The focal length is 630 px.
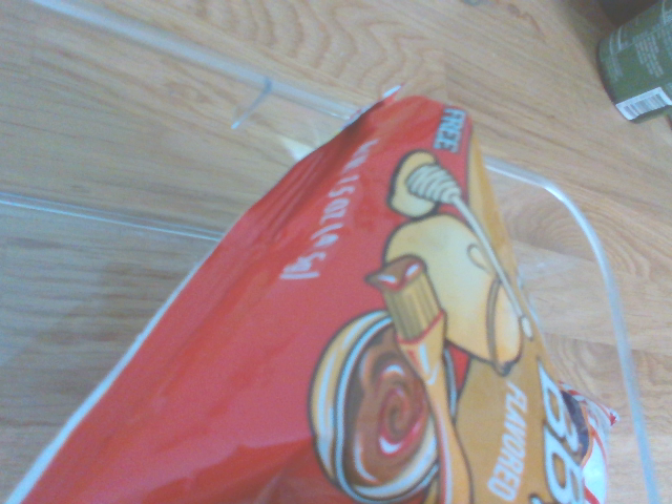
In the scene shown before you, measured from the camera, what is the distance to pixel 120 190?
22.6cm

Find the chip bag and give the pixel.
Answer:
(356, 348)
